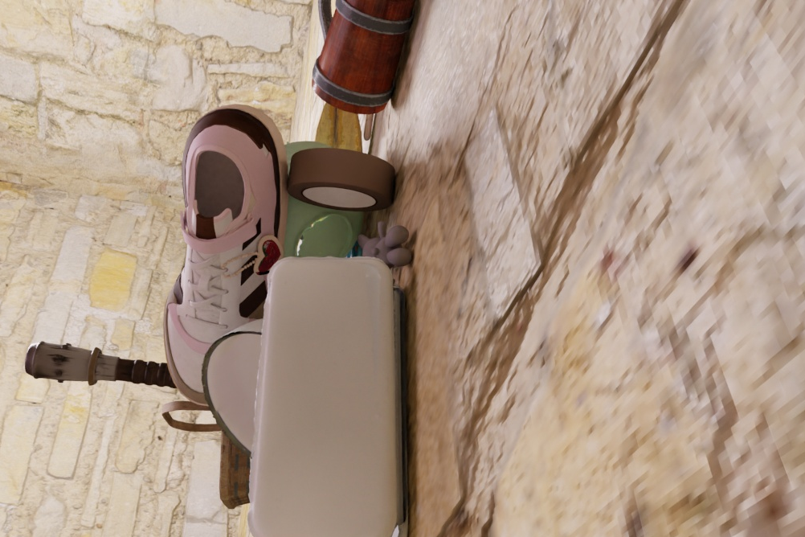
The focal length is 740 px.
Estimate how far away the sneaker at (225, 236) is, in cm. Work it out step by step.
Opposite edges: (239, 105), (203, 403)
Real span across the line of sight ≈ 26.8 cm
Span in the image = √((239 − 203)² + (403 − 105)²) = 300 px
Distance = focal length × real span ÷ span in the image = 740 × 26.8 ÷ 300 = 66.1 cm
